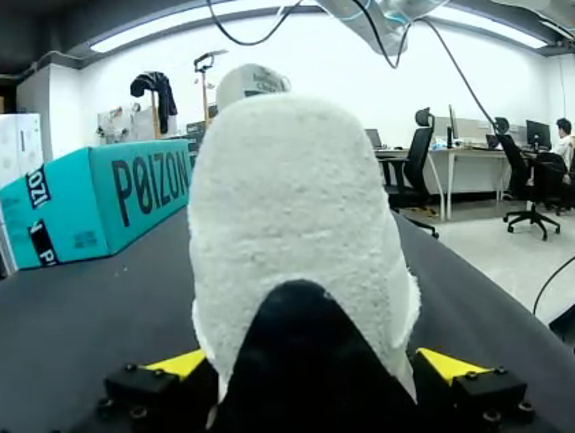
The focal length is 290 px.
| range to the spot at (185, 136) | 111.0 inches |
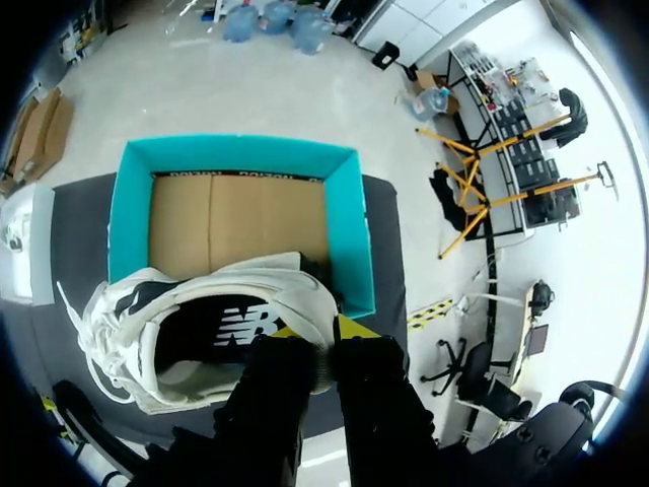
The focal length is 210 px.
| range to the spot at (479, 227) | 82.4 inches |
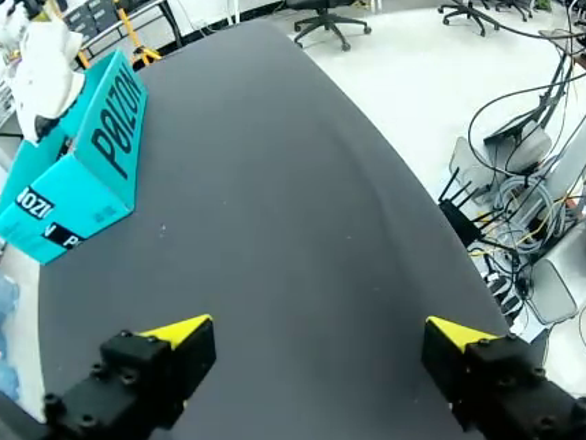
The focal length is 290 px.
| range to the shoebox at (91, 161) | 13.3 inches |
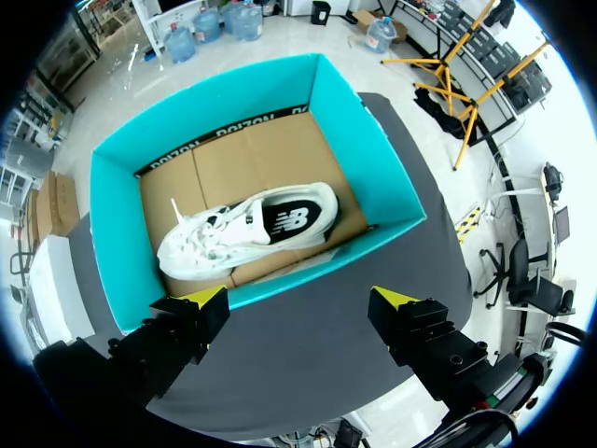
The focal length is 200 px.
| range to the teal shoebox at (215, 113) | 10.8 inches |
